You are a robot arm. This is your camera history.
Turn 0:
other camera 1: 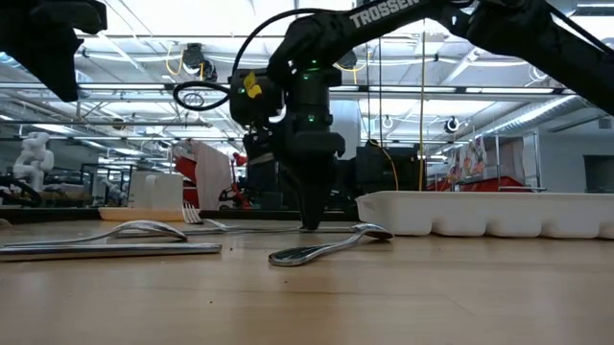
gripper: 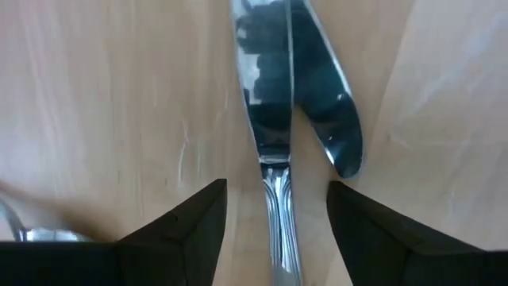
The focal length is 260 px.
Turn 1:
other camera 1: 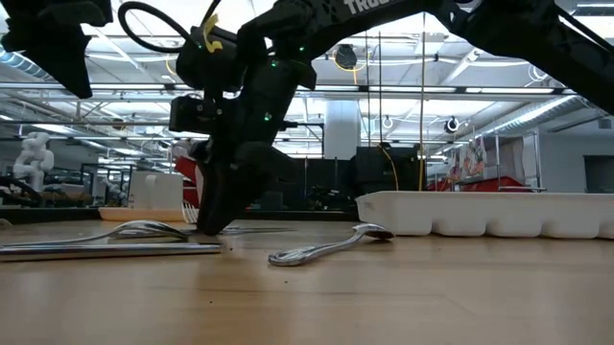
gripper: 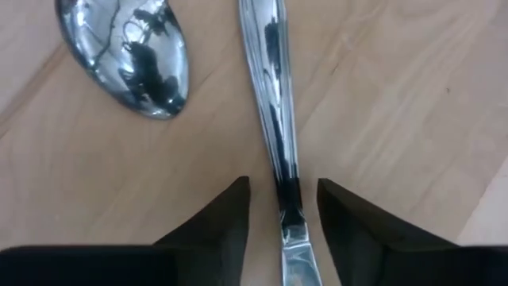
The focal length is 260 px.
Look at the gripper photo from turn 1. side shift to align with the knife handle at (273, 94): 0.004 meters to the left
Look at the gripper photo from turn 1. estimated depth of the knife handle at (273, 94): 0.085 meters
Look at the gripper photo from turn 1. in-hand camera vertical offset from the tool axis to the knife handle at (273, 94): 0.041 meters up
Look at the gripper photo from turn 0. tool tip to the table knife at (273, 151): 0.038 meters
